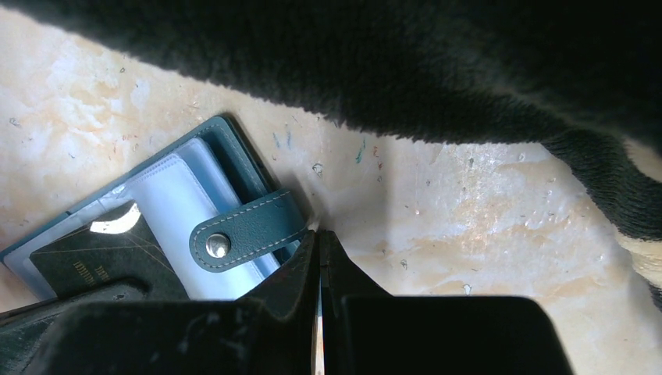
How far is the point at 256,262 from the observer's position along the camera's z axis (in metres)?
0.15

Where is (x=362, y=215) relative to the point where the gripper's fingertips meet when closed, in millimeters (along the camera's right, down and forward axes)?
(17, -9, -4)

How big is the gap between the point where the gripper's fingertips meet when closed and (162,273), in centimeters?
8.1

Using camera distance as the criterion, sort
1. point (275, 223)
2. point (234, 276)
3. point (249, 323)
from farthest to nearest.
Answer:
1. point (234, 276)
2. point (275, 223)
3. point (249, 323)

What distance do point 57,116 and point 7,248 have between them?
0.09 m

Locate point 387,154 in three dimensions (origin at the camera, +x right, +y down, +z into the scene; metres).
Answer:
(0.022, -0.014, 0.134)

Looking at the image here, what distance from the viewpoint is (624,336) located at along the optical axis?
0.14 metres

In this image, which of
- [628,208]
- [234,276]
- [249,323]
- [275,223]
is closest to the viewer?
[249,323]

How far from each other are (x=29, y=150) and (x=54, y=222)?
38 mm

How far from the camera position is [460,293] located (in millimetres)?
151

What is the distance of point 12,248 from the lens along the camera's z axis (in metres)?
0.19

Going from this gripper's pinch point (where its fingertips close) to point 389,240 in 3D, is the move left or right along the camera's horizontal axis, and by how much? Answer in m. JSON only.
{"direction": "right", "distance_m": 0.029}

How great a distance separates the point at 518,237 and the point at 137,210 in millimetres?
168

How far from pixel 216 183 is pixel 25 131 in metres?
0.10

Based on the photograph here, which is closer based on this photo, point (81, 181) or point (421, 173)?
point (421, 173)

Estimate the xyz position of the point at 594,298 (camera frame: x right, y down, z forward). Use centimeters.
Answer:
(11.1, 4.6, 14.0)

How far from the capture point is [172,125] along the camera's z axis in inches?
5.74

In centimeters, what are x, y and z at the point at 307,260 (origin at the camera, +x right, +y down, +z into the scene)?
(-0.7, 2.2, 10.4)

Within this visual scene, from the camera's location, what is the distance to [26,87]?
15.2 cm

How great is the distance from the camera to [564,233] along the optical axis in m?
0.13

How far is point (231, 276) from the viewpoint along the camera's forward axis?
15.4 centimetres

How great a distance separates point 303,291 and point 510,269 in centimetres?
10.3

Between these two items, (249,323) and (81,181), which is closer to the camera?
(249,323)

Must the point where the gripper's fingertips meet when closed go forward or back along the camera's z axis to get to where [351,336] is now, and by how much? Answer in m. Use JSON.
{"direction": "back", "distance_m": 0.114}

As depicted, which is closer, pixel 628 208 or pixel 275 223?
pixel 628 208

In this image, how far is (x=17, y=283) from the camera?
0.20 metres

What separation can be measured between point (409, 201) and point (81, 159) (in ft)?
0.51
